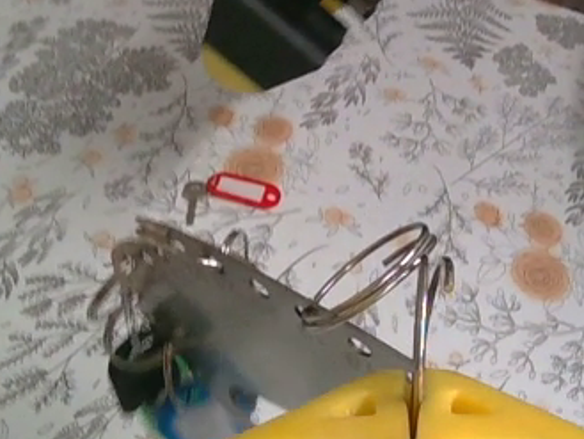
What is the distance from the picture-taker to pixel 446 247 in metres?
0.45

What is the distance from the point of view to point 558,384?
38.7cm

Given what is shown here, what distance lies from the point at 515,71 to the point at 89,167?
352 millimetres

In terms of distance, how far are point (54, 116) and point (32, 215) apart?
88 mm

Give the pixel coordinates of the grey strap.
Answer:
(268, 310)

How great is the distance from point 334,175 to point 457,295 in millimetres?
121

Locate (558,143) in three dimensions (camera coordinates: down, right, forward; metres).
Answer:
(-0.059, 0.209, 0.520)

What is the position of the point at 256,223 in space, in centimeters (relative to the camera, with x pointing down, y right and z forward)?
(0.2, -2.1, 44.7)

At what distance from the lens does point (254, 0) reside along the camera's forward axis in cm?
30.1

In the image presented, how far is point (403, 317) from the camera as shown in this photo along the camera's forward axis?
16.13 inches

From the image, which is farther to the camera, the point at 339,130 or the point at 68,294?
the point at 339,130

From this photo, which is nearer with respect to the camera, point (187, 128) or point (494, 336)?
point (494, 336)

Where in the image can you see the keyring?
(378, 265)

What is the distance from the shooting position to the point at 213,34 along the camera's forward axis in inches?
12.51

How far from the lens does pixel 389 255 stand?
437 mm

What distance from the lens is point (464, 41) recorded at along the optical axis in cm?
59.7

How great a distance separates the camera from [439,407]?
0.259 ft

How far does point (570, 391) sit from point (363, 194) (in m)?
0.18

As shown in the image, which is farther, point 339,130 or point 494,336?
point 339,130
